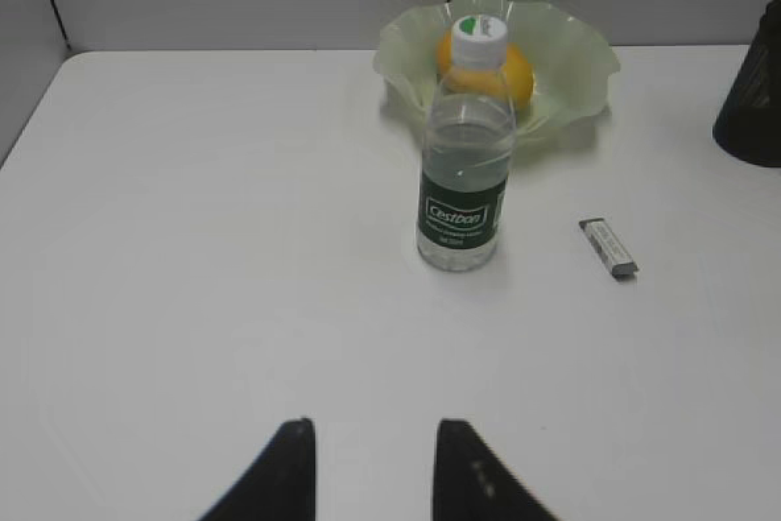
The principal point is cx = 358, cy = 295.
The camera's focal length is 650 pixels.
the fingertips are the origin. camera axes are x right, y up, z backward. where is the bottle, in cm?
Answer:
6.4, 11.9, -28.2
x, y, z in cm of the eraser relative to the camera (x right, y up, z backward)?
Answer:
18.4, 3.6, -47.9
